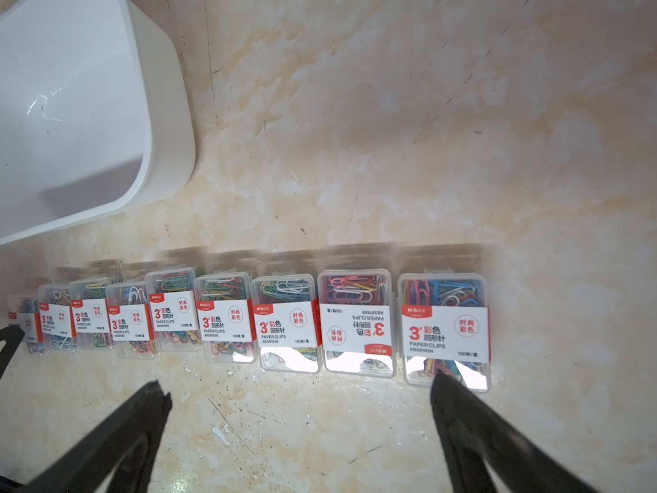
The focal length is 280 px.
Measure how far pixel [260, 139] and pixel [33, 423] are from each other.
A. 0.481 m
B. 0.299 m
A.
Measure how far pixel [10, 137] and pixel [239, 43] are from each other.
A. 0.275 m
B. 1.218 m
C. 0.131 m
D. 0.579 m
A.
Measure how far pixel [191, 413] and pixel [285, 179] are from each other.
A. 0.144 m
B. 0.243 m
B.
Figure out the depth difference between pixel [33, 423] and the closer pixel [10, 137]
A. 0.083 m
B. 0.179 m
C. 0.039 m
A.
